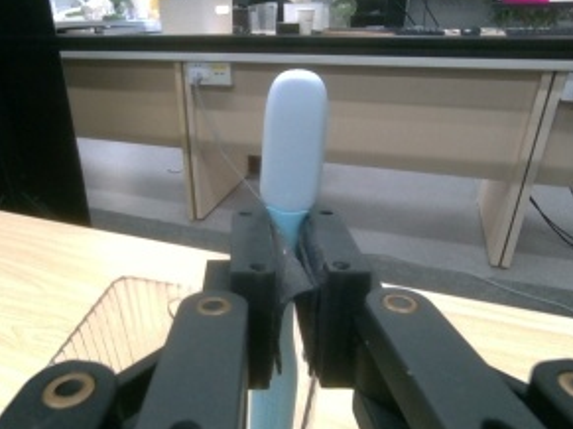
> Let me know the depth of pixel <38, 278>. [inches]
roughly 15.6 inches
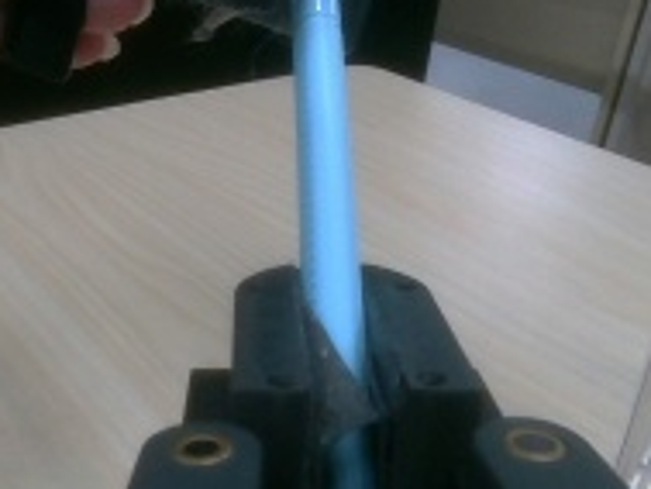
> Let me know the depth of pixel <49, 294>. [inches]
roughly 12.4 inches
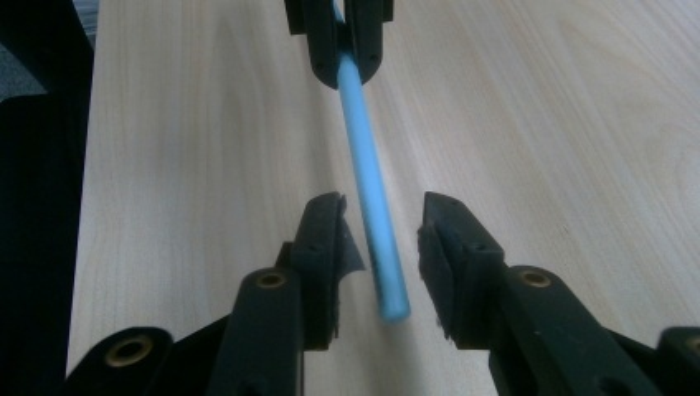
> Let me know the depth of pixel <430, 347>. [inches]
roughly 4.9 inches
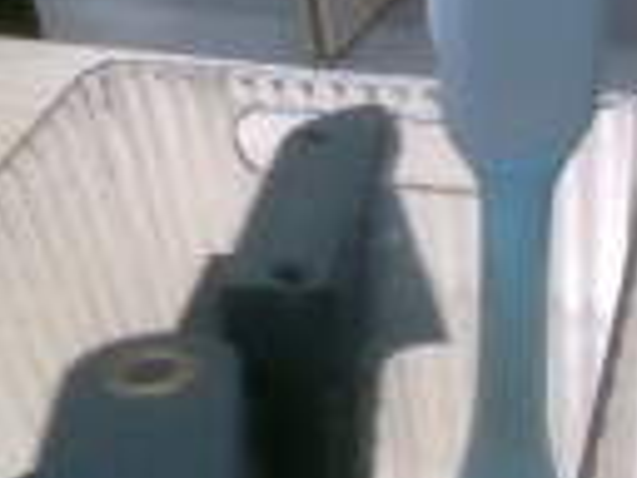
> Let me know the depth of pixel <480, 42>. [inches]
roughly 3.1 inches
